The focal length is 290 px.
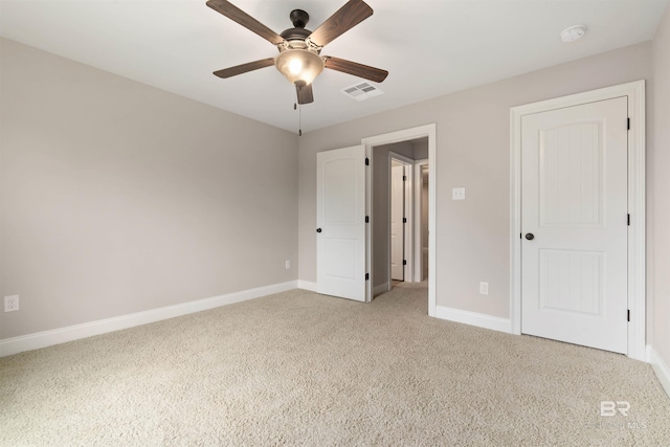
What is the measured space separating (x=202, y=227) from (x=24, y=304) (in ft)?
5.04

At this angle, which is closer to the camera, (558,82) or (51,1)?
(51,1)

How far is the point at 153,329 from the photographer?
276cm

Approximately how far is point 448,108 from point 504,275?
180cm

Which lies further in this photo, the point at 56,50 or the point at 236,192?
the point at 236,192

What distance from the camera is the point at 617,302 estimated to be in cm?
225

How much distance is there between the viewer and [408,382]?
1.86m

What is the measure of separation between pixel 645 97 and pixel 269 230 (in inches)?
154

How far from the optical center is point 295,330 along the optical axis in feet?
9.06

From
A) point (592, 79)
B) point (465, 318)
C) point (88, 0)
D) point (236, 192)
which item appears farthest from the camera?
point (236, 192)

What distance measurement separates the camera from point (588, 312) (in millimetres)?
2359

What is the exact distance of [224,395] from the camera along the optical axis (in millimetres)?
1723

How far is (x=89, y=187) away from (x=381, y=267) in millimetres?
3460

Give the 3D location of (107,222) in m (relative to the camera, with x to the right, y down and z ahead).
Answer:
(-2.11, -0.01, 2.68)

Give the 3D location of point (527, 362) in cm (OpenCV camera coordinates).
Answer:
(141, 102, 212)

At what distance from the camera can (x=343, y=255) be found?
3914mm

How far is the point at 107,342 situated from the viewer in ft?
8.03

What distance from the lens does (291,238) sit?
14.4 ft

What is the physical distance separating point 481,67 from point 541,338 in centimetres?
245

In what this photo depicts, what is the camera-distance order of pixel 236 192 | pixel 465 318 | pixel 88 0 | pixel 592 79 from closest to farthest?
pixel 88 0 → pixel 592 79 → pixel 465 318 → pixel 236 192

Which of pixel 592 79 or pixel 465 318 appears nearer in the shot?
pixel 592 79

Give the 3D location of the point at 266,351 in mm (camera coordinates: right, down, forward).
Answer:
(-548, 1020, 2309)

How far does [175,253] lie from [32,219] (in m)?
1.14
